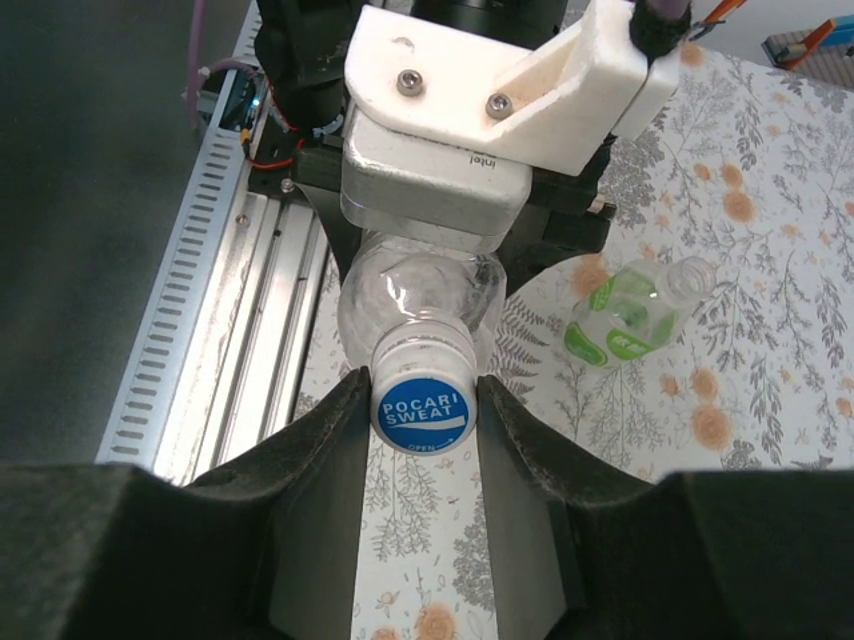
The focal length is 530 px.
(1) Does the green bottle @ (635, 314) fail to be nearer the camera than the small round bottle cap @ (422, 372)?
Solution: Yes.
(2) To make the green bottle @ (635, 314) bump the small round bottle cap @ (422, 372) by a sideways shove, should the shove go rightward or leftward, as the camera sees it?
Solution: Leftward.
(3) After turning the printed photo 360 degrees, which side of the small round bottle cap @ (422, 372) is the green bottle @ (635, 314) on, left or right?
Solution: Right.
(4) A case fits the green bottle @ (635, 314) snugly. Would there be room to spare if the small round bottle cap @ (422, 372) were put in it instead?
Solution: Yes.
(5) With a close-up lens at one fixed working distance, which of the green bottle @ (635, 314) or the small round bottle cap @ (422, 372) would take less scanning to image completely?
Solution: The small round bottle cap.
